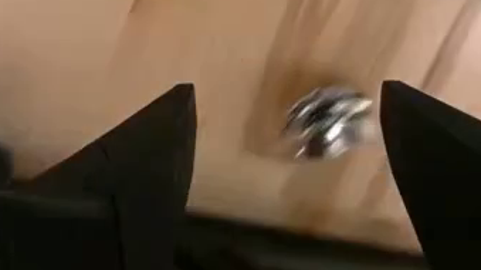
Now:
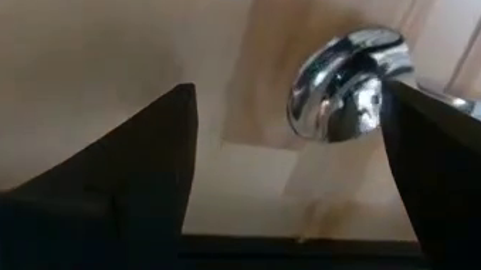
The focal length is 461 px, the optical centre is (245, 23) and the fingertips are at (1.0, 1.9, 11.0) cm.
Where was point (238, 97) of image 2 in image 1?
[252, 126]
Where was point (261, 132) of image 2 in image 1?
[264, 152]
